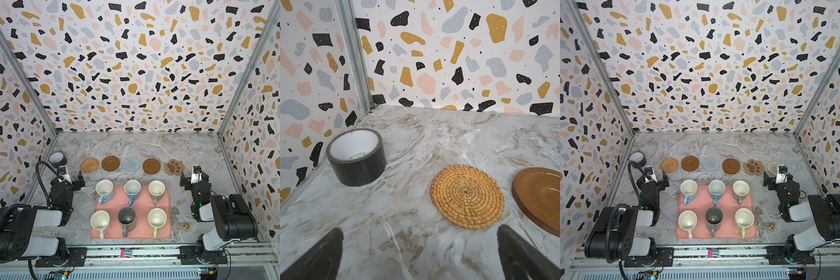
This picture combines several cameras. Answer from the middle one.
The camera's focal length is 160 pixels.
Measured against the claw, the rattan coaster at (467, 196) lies right.
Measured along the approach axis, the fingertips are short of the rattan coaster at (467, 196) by 11.9 centimeters.
